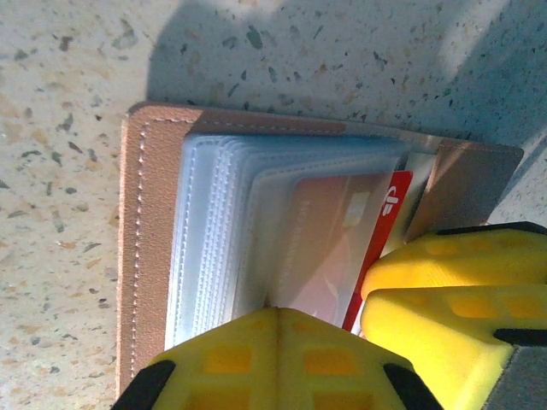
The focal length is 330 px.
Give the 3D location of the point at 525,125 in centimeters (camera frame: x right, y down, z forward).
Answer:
(11.9, -3.8, 15.5)

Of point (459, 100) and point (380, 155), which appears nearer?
point (380, 155)

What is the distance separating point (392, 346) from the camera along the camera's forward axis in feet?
0.322

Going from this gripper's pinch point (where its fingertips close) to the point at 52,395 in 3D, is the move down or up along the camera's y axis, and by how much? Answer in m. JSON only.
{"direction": "down", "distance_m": 0.019}

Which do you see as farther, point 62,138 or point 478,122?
point 478,122

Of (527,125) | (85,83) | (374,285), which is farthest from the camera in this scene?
(527,125)

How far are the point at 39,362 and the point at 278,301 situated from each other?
0.064 meters

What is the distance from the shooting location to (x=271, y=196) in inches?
3.04

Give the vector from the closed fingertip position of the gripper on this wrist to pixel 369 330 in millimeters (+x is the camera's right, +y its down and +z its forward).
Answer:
(29, 6, 13)

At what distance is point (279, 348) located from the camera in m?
0.068

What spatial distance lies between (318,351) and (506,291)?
5.9 centimetres

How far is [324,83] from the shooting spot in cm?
8.9

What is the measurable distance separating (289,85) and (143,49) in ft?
0.116

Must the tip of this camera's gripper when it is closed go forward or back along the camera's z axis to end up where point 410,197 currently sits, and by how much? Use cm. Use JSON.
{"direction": "forward", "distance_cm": 2.6}

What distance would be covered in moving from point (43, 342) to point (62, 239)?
0.100 ft

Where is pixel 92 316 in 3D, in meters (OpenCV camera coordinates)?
(-0.047, 0.029, 0.086)

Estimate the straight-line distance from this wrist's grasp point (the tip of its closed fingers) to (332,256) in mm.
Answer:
26

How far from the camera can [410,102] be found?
10.9cm

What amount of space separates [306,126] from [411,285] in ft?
0.232

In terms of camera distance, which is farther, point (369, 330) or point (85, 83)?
point (369, 330)

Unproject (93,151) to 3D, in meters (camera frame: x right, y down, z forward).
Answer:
(-0.037, -0.011, 0.068)

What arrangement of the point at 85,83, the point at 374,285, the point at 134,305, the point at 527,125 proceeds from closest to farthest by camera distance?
the point at 85,83 → the point at 134,305 → the point at 374,285 → the point at 527,125

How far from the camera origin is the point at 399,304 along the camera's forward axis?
9.6 centimetres

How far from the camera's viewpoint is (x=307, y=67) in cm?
8.4

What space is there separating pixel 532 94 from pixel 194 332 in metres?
0.169

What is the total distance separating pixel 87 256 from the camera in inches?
3.07

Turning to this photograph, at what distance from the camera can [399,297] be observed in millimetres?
98
